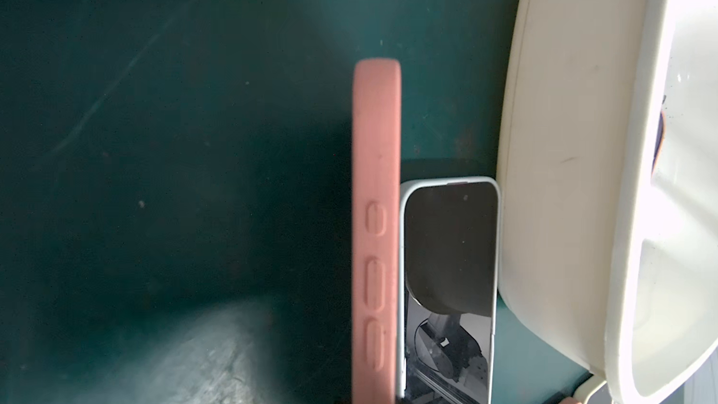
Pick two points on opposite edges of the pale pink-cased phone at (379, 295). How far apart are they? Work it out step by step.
Actual size ≈ 1.1 cm
Edge pixels: (352, 295), (397, 295)
Apparent size = 397 - 352 = 45 px
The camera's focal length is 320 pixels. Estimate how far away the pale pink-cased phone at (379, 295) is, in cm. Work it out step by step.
Distance from the camera = focal length × actual size / apparent size = 320 × 1.1 / 45 = 7.8 cm
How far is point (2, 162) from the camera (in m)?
0.076
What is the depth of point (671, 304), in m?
0.313
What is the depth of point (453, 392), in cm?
18.2
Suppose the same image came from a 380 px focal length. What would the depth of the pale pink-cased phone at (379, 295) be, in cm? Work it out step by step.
Distance from the camera = focal length × actual size / apparent size = 380 × 1.1 / 45 = 9.3 cm
